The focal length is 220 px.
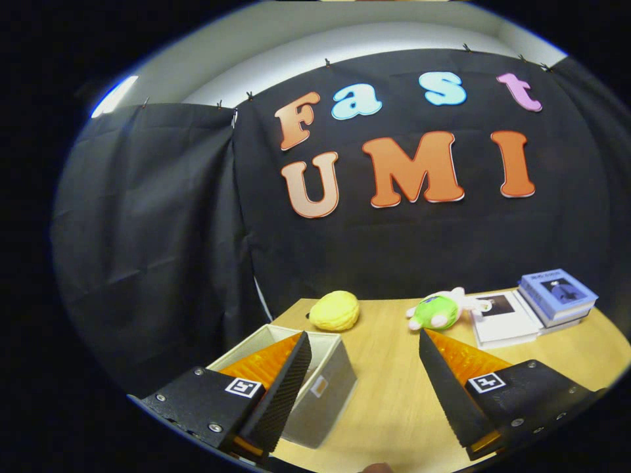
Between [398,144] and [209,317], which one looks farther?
[209,317]

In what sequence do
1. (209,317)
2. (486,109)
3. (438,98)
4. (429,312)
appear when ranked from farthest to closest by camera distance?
(209,317) > (438,98) > (486,109) > (429,312)

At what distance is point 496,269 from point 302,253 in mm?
863

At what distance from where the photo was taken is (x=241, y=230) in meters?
1.131

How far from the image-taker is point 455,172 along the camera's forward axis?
63.9 centimetres

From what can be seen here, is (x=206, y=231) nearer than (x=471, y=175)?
No

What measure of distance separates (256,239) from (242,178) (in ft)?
1.385

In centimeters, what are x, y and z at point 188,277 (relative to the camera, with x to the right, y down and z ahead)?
(-60.4, 20.3, 86.6)

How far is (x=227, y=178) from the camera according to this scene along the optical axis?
1144 mm

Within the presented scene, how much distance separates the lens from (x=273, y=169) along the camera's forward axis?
1.078 metres

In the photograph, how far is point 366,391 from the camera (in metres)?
0.318

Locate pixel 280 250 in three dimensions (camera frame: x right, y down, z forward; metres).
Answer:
(-0.181, 0.082, 1.111)

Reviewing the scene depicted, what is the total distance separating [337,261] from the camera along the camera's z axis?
3.095 feet

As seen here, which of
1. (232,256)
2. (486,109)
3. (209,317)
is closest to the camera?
(486,109)

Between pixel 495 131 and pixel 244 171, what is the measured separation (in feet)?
4.205

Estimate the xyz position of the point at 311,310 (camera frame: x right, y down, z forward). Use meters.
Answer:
(-0.019, 0.257, 0.625)

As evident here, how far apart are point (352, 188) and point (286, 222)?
1.286 ft

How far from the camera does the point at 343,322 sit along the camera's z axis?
1.909 ft

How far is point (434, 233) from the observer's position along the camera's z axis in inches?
28.08

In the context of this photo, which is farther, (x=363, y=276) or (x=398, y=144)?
(x=363, y=276)

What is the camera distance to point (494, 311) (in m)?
0.386

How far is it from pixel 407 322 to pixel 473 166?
67.9 cm

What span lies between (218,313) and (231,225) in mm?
521
